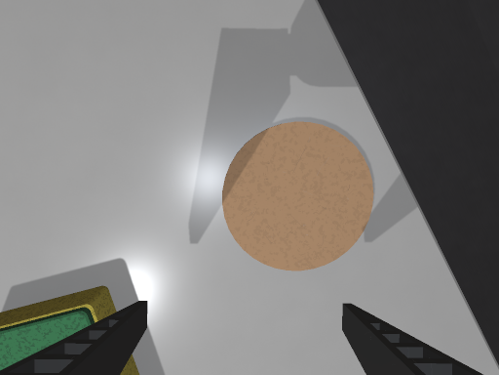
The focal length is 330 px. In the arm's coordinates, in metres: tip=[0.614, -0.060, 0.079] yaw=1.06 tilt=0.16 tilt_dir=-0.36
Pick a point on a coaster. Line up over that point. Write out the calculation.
Coaster: at (297, 195)
Going straight down, the gripper lands at: (243, 274)
Error right in the image ≈ 0.032 m
Error up in the image ≈ 0.052 m
Image right, in the arm's axes = (cos(yaw), sin(yaw)) = (cos(1.06), sin(1.06)) = (0.489, 0.872)
Image up, in the arm's axes = (-sin(yaw), cos(yaw)) = (-0.872, 0.489)
Move = error right · image right + error up · image up = 0.032 · (0.489, 0.872) + 0.052 · (-0.872, 0.489) = (-0.030, 0.053) m
New position = tip + move = (0.614, -0.060) + (-0.030, 0.053) = (0.584, -0.007) m
Distance to move = √((-0.030)² + 0.053²) = 0.061 m
Already lined up (within 0.02 m)? 0.061 ≥ 0.02, so no
